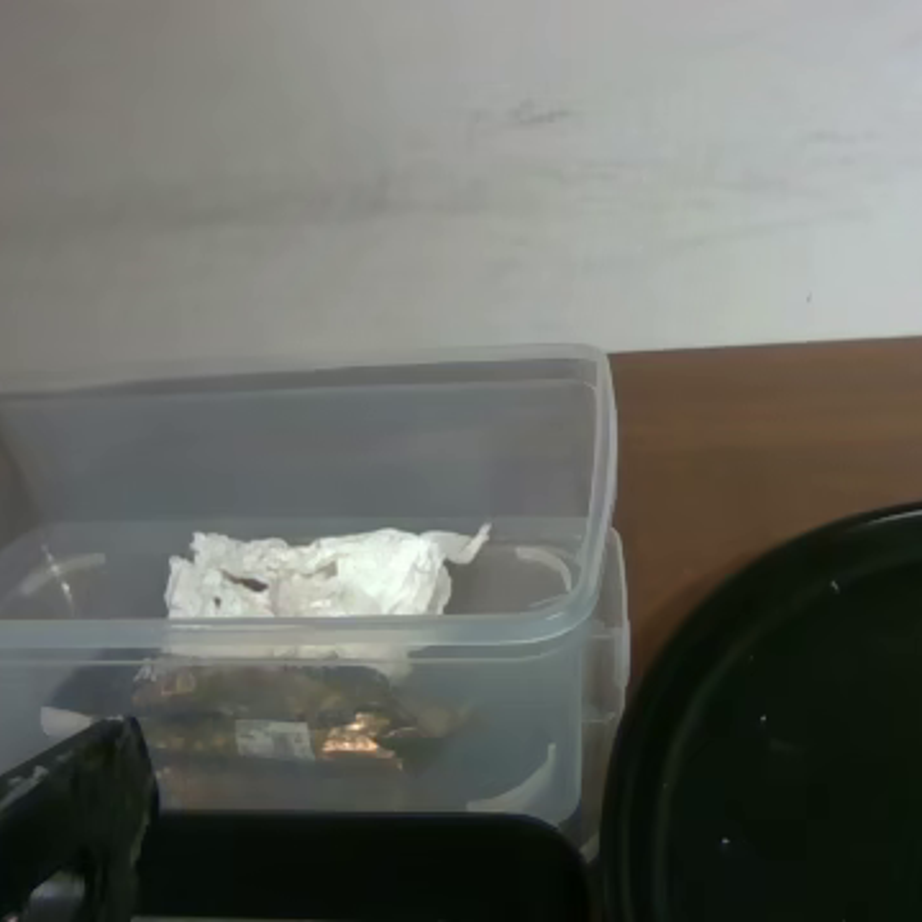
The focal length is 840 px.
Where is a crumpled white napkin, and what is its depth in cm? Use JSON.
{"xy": [318, 577], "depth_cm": 34.6}
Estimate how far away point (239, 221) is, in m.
0.585
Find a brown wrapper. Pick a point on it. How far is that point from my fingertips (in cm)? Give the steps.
Where the fingertips would meet: pixel (554, 758), depth ≈ 9.5 cm
Brown wrapper: pixel (267, 731), depth ≈ 24.3 cm
Forward = object depth - fingertip depth = 24.3 - 9.5 = 14.8 cm
Right of the fingertips ≈ -8.6 cm
Down from the fingertips ≈ 4.5 cm
Distance = sqrt(forward^2 + right^2 + down^2) = sqrt(14.8^2 + (-8.6)^2 + 4.5^2) = 17.7 cm
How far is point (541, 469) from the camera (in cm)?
39.9
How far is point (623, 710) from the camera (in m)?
0.303
